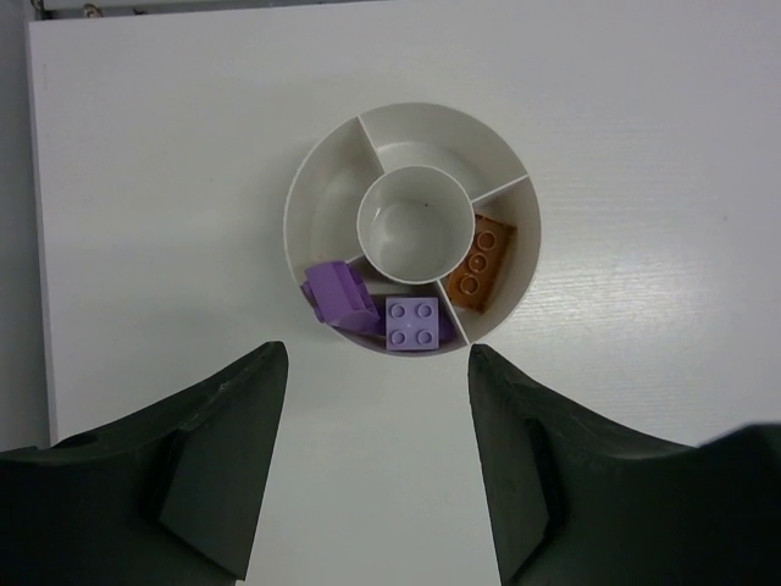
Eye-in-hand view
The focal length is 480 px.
Prompt: Estimate the round cup's position minus the fingertip point, component-wise along the camera axes x right, y down, z forward, in centimeters.
Response: [2.1, -6.8, 18.7]

